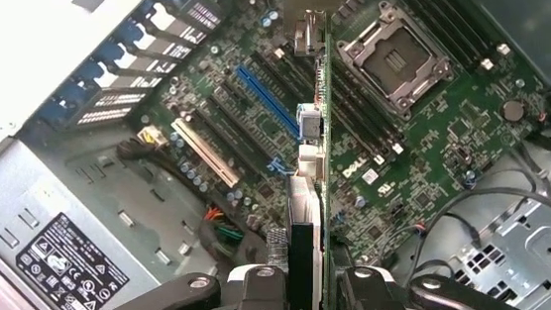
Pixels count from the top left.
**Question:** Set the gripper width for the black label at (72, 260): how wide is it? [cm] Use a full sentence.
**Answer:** Width-wise, the black label at (72, 260) comes in at 6.2 centimeters.

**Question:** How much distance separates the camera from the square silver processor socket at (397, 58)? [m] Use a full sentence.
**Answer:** The square silver processor socket at (397, 58) appears at a camera distance of 0.377 meters.

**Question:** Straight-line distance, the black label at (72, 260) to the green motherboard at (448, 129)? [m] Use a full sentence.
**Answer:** The distance separating the black label at (72, 260) and the green motherboard at (448, 129) is roughly 0.337 meters.

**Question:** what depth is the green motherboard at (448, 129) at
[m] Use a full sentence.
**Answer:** The depth of the green motherboard at (448, 129) is 0.383 meters.

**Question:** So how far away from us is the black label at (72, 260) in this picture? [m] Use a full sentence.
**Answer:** Measured from the camera, the black label at (72, 260) is 0.256 meters away.

